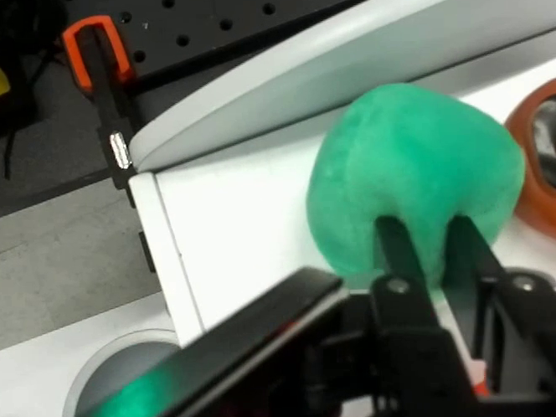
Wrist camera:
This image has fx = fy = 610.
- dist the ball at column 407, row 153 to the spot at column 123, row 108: 18.6 cm.
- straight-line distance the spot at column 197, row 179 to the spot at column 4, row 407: 47.7 cm.
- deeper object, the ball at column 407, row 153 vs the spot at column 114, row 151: The spot at column 114, row 151.
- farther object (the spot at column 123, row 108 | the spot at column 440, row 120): The spot at column 123, row 108.
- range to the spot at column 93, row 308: 107.0 cm.
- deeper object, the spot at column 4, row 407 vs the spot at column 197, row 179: The spot at column 4, row 407.
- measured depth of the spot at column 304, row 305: 11.6 cm.
